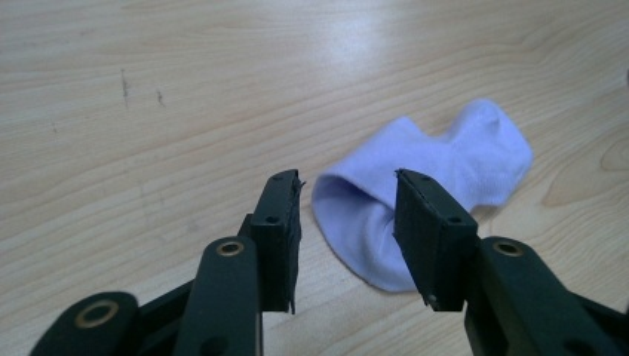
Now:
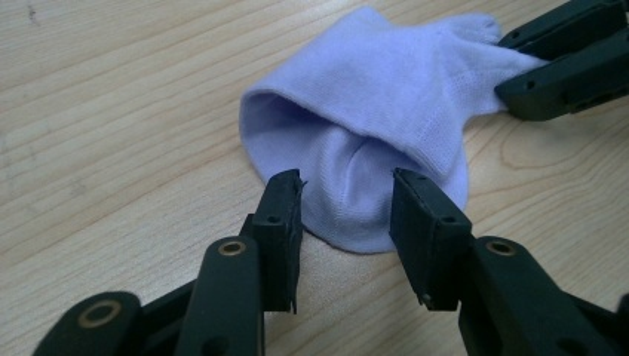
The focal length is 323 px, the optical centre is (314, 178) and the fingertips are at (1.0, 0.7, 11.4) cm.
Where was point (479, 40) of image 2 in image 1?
[481, 150]
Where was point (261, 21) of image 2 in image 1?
[320, 116]
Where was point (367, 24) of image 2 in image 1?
[404, 132]
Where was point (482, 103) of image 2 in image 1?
[485, 196]
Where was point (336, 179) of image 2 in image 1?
[375, 238]
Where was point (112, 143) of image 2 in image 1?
[215, 196]
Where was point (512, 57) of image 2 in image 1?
[503, 164]
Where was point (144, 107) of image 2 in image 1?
[238, 172]
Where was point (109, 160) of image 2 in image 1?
[214, 209]
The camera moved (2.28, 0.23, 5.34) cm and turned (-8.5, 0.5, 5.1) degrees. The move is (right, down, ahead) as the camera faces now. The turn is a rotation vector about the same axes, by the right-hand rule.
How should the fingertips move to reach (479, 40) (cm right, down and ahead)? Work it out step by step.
Same point in image 1: (481, 150)
Lens distortion: small
Corrected for the turn = (481, 150) rotated by (8.5, -0.5, -5.1) degrees = (477, 86)
Disparity in y = 86 - 40 = 46 px
Pixels from centre = 86 - 178 = -92 px
Depth = (focal length × move down - pixels from centre × move ahead) / disparity = (323 × 0.23 - (-92) × 5.34) / 46 = (74.29 - (-491.28)) / 46 = 565.57 / 46 = 12.3 cm
Right of the camera = (x - centre x) × depth / focal length = (479 - 314) × 12.3 / 323 = 6.3 cm
Down from the camera = (y - centre y) × depth / focal length = (40 - 178) × 12.3 / 323 = -5.3 cm
Offset = (right, down, depth) - fingertips = (6.3, -5.3, 12.3) - (1.0, 0.7, 11.4) = (5.3, -6.0, 0.9) cm
Would closing now pinch that exact spot? no
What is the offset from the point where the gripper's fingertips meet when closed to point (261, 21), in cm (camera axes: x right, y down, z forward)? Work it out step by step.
Same point in image 1: (320, 116)
Lens distortion: small
Corrected for the turn = (320, 116) rotated by (8.5, -0.5, -5.1) degrees = (309, 64)
Disparity in x = 309 - 261 = 48 px
Pixels from centre = 309 - 314 = -5 px
Depth = (focal length × move right - pixels from centre × move ahead) / disparity = (323 × 2.28 - (-5) × 5.34) / 48 = (736.44 - (-26.7)) / 48 = 763.14 / 48 = 15.9 cm
Right of the camera = (x - centre x) × depth / focal length = (261 - 314) × 15.9 / 323 = -2.6 cm
Down from the camera = (y - centre y) × depth / focal length = (21 - 178) × 15.9 / 323 = -7.7 cm
Offset = (right, down, depth) - fingertips = (-2.6, -7.7, 15.9) - (1.0, 0.7, 11.4) = (-3.6, -8.4, 4.5) cm
Would closing now pinch that exact spot? no
